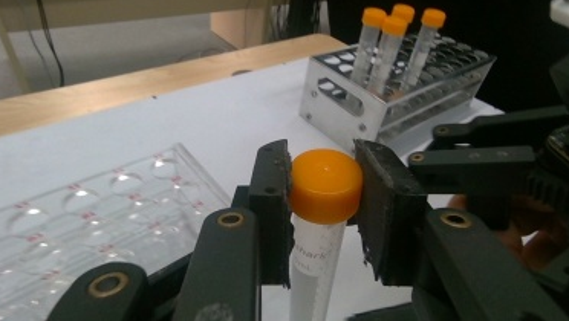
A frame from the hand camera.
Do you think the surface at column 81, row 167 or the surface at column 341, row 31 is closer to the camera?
surface at column 81, row 167
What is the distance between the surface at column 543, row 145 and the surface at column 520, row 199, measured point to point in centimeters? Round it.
3
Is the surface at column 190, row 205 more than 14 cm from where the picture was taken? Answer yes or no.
yes
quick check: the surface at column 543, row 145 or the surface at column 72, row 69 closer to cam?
surface at column 543, row 145
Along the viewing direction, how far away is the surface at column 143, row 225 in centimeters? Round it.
17
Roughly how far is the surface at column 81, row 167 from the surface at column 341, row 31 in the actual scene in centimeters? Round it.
135
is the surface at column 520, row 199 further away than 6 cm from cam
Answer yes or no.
yes
